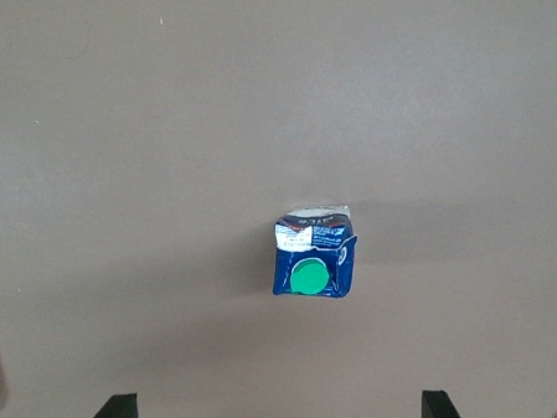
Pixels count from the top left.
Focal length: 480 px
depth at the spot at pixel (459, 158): 601 mm
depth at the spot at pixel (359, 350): 633 mm
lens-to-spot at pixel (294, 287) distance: 426 mm
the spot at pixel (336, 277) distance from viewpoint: 432 mm
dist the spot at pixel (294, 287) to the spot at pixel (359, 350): 258 mm
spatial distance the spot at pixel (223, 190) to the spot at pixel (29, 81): 282 mm
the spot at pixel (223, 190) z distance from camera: 628 mm
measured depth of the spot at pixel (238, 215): 630 mm
